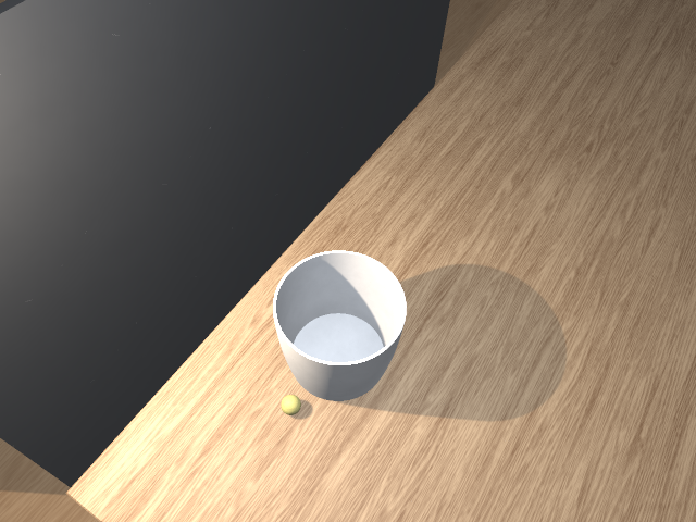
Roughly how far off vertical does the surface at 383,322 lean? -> About 8°.
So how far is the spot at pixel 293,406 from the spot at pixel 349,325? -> About 0.175m.
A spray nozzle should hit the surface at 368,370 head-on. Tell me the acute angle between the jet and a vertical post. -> About 87°.
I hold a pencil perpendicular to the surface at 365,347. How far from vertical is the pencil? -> About 0°.
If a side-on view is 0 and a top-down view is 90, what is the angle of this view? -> About 54°.
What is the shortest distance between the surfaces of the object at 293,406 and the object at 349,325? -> About 0.018m.
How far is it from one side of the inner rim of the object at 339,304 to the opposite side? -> About 0.179m.
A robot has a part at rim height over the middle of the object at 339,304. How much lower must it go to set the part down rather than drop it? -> About 0.155m.
